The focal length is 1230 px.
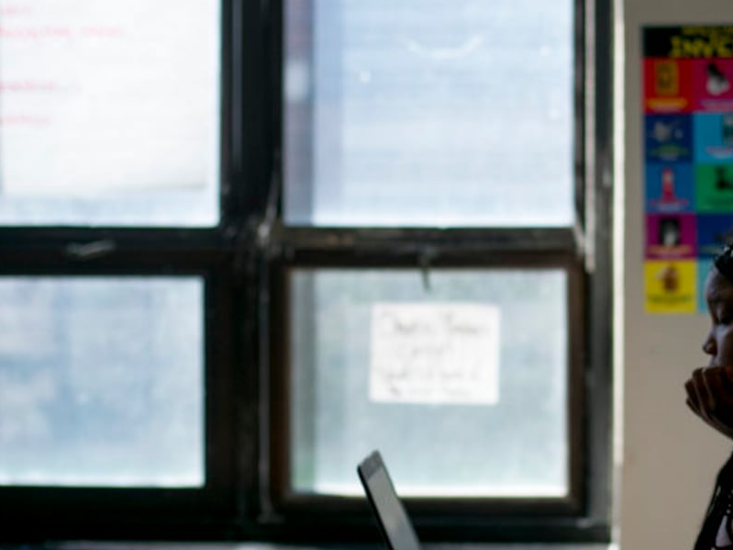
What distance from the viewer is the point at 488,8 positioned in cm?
254

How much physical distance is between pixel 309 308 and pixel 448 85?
0.54 m

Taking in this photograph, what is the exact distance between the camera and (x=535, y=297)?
2513 millimetres

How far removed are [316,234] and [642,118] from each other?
70cm

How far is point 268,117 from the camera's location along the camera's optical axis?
8.54 ft

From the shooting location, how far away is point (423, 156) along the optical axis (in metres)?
2.55

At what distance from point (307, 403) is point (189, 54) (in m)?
0.76

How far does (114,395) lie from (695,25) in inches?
55.4

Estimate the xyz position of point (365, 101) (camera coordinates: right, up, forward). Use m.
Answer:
(0.00, 0.36, 2.57)

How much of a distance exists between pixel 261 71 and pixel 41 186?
523 millimetres

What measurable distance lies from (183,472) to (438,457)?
535 millimetres

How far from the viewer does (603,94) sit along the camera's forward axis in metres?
2.49

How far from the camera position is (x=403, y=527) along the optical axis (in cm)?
176

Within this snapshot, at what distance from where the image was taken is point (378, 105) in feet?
8.42

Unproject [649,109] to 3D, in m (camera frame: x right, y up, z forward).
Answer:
(0.56, 0.33, 2.40)

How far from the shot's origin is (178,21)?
104 inches

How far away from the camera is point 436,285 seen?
2.54 metres

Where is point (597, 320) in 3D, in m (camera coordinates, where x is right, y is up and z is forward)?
(0.47, -0.09, 2.49)
